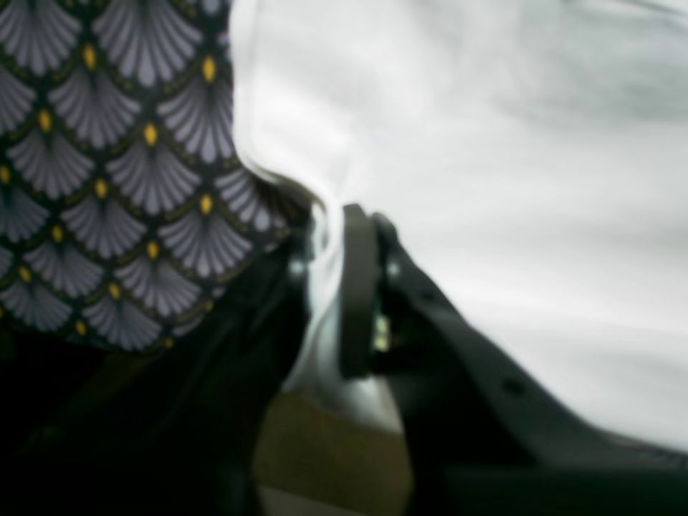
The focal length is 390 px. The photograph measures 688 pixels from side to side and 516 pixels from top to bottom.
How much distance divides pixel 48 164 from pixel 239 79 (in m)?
0.077

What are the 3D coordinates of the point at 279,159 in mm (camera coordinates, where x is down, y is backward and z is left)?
(-28, -110, 18)

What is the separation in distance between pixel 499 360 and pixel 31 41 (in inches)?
6.10

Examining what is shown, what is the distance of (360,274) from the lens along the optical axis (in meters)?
0.097

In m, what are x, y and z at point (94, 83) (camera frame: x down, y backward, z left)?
(-0.053, -0.116, 0.076)

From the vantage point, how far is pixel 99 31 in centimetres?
11.0

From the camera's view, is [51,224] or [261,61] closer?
[261,61]

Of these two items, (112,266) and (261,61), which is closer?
(261,61)

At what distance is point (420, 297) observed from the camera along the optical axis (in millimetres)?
83

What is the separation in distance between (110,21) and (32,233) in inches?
3.26

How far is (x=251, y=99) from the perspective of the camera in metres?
0.109

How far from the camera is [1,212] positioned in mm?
140

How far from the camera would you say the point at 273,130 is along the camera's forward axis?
0.110 m

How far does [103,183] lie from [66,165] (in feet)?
0.048

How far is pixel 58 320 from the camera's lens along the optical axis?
0.153m

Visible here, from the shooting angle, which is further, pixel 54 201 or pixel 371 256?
pixel 54 201

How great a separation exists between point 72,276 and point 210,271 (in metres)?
0.059

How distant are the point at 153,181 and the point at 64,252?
0.166ft

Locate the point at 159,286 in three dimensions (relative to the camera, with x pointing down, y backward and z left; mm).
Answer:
(10, -138, 66)

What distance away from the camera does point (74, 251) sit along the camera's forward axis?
0.460 feet

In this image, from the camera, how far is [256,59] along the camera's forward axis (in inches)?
4.19
